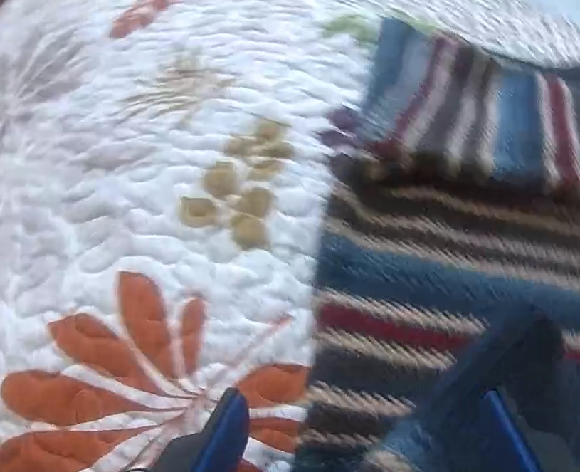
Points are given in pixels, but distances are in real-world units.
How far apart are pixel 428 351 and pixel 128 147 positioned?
220 millimetres

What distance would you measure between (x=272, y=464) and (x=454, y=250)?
145mm

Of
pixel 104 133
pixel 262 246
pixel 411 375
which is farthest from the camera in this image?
pixel 104 133

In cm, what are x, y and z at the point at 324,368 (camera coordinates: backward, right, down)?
(-19.1, 1.5, 5.9)

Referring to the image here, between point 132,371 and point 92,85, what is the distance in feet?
0.761

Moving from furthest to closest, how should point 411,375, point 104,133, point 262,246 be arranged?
point 104,133, point 262,246, point 411,375

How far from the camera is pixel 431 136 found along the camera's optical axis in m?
0.254

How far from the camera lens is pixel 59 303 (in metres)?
0.215

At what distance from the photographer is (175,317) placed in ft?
0.695

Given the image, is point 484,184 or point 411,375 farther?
point 484,184

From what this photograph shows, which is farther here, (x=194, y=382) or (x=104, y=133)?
(x=104, y=133)

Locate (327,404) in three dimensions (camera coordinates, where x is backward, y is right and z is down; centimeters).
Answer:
(-18.3, 1.5, 7.4)

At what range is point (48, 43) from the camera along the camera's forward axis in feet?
1.167

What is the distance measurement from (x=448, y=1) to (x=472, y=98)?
208mm

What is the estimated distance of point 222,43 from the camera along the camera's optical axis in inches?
13.22

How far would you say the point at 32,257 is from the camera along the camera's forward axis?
23.1 centimetres

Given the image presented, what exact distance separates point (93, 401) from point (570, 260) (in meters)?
0.276

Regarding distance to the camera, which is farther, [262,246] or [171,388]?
[262,246]

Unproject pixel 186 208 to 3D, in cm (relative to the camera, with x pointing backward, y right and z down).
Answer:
(-24.6, -5.9, -1.6)

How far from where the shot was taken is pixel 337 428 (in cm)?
17.8

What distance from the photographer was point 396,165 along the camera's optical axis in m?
0.242

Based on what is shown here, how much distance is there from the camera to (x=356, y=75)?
1.049 feet

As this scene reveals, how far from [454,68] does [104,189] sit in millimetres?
269
